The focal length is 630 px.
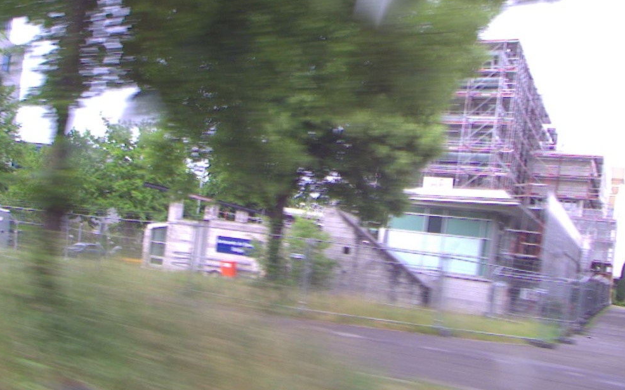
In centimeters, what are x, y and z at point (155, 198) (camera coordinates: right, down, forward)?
(-1116, 26, 4469)

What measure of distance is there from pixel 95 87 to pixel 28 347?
417 cm

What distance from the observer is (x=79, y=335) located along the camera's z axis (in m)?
4.61

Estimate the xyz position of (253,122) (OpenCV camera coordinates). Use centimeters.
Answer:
(-62, -71, 666)

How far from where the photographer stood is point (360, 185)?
64.8 feet

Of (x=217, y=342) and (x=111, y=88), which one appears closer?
(x=217, y=342)

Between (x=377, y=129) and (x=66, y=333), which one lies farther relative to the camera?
(x=377, y=129)

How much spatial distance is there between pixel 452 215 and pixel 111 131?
26.7 meters

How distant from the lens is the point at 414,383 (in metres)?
7.69

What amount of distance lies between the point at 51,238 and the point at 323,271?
21.3 metres

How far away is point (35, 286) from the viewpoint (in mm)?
4605

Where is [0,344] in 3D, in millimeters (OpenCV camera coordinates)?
(-2166, 993, 4260)

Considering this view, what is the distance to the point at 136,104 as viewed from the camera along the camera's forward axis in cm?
673

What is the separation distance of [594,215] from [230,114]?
63.2 metres

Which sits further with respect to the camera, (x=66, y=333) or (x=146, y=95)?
(x=146, y=95)

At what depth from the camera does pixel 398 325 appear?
1573cm

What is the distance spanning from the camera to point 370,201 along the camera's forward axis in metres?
19.7

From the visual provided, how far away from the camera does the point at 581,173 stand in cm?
6505

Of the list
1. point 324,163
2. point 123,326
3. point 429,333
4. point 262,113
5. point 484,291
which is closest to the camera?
point 123,326

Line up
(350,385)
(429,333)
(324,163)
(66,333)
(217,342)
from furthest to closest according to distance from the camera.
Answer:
(324,163), (429,333), (350,385), (217,342), (66,333)

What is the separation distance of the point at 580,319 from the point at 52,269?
28178 millimetres

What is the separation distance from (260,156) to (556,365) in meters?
8.24

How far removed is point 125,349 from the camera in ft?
14.2
